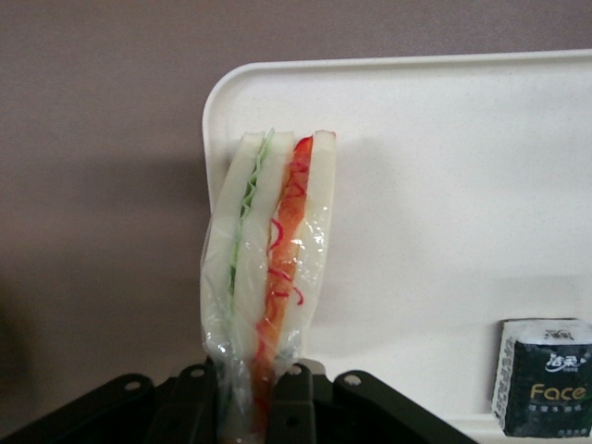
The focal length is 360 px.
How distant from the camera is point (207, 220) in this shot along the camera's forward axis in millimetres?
234

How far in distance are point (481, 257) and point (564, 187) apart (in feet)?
0.205

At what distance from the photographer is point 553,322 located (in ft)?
0.770

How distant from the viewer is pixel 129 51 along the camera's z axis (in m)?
0.207

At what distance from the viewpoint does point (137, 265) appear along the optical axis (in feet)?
0.808

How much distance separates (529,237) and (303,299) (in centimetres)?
16.9

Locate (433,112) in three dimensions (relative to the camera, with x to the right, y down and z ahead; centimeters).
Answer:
(7.8, -6.6, 20.6)

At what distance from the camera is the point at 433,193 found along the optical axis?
0.219 m

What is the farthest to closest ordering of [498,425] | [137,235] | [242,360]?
[498,425], [137,235], [242,360]

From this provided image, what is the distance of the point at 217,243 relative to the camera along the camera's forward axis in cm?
14.4

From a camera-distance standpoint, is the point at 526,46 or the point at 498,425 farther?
the point at 498,425

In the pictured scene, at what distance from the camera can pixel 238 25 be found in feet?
0.657

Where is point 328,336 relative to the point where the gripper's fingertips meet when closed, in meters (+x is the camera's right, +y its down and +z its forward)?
(0.033, 0.024, 0.086)

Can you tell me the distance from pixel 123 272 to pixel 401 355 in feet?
0.667

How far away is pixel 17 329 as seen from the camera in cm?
26.7

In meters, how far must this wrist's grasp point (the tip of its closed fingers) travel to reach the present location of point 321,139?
0.099

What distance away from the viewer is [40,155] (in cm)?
22.8

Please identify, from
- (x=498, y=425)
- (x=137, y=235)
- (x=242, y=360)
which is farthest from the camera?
(x=498, y=425)

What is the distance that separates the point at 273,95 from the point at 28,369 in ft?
0.914

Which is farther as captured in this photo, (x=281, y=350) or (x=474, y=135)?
(x=474, y=135)

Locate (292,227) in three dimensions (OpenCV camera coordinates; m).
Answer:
(-0.002, 0.000, 0.144)

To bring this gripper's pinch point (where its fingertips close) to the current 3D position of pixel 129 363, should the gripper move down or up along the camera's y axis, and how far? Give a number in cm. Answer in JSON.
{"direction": "down", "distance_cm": 5.1}

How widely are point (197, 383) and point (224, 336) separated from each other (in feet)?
0.072

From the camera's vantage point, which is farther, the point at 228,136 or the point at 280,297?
the point at 228,136

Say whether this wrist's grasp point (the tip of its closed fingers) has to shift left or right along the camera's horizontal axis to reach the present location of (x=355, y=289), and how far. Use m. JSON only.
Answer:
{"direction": "right", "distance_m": 0.050}

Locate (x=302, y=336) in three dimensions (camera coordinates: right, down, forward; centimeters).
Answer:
(0.1, 4.0, 13.2)

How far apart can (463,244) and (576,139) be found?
8.6 centimetres
